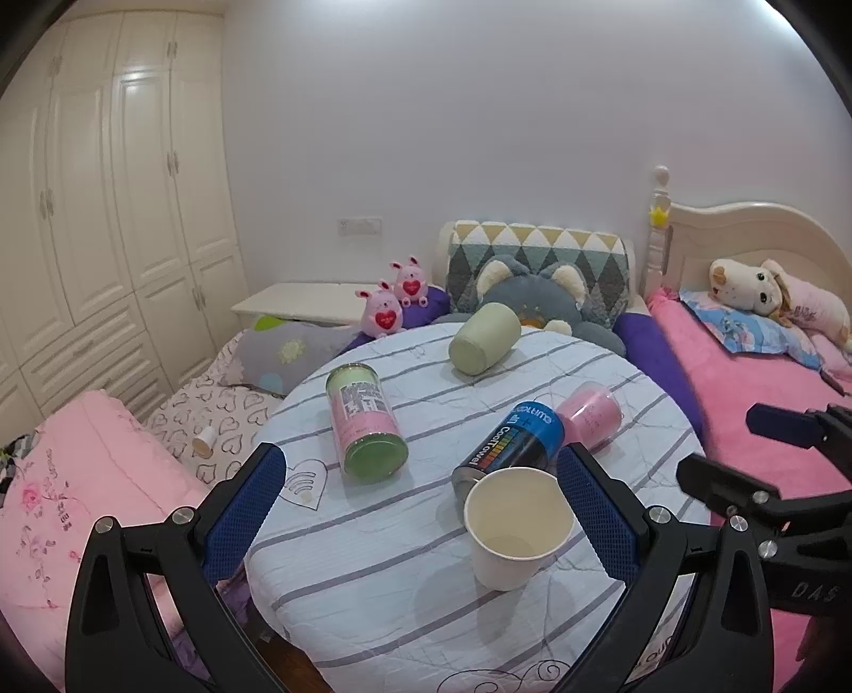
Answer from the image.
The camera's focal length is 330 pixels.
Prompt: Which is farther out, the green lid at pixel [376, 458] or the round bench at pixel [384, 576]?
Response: the green lid

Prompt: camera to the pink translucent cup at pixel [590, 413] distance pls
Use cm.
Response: 28.9 cm

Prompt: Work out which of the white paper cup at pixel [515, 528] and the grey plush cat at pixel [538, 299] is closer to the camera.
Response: the white paper cup

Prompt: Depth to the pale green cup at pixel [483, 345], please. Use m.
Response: 0.428 m

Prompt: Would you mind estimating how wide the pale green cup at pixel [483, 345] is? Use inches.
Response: 2.9 in

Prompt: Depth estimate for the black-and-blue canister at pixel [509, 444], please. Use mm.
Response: 260 mm

